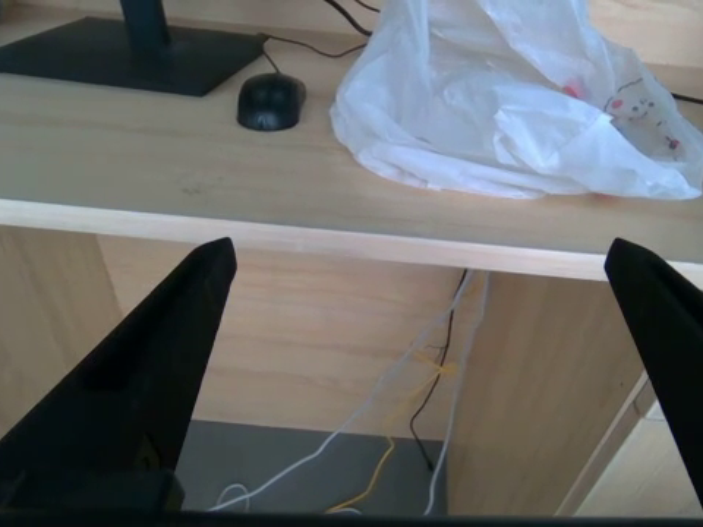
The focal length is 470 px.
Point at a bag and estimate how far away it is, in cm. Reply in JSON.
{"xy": [508, 101], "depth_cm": 24.4}
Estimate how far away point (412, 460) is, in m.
1.060
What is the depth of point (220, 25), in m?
0.603
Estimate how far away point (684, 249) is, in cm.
26.7
